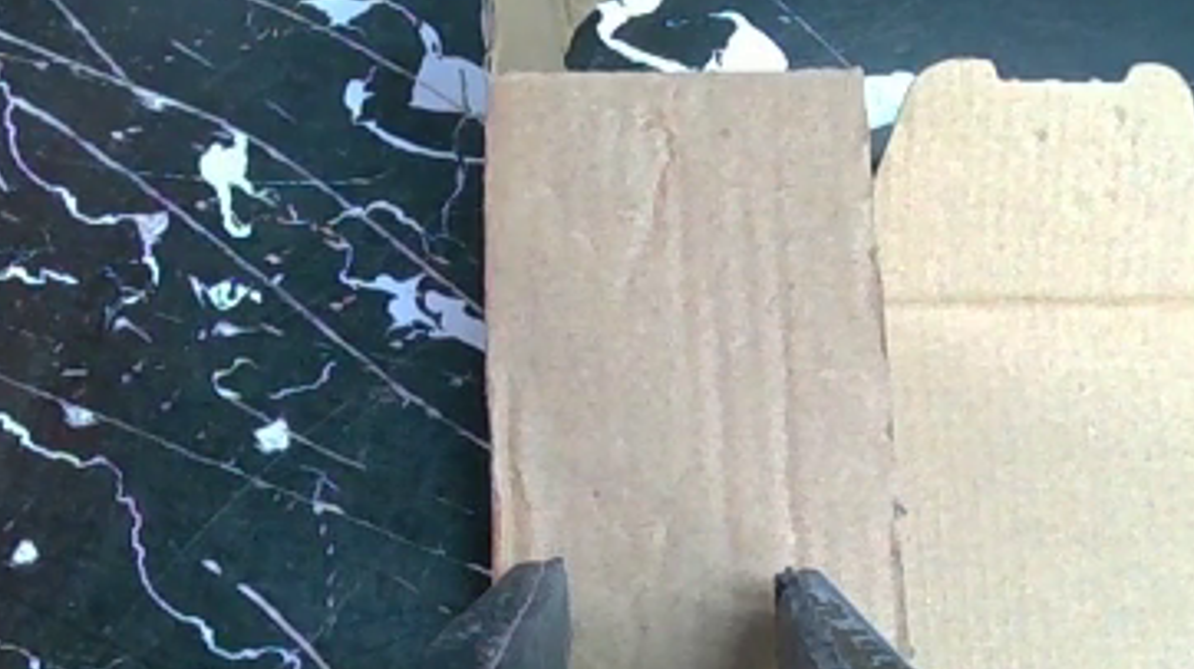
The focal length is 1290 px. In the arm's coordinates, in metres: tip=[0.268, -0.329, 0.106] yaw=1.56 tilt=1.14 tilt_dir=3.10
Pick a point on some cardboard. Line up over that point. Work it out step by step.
Cardboard: pixel (691, 407)
Where the gripper would land: (665, 604)
Gap right in the image: about 0.002 m
Gap up in the image: about 0.024 m
Image right, in the arm's axes = (cos(yaw), sin(yaw)) = (cos(1.56), sin(1.56)) = (0.011, 1.000)
Image up, in the arm's axes = (-sin(yaw), cos(yaw)) = (-1.000, 0.011)
Move = gap right * image right + gap up * image up = 0.002 * (0.011, 1.000) + 0.024 * (-1.000, 0.011) = (-0.024, 0.002) m
Goal = tip + move = (0.268, -0.329) + (-0.024, 0.002) = (0.244, -0.327) m
Length of the move = sqrt((-0.024)^2 + 0.002^2) = 0.024 m
Lined up to begin with (within 0.02 m)? 0.024 >= 0.02, so no
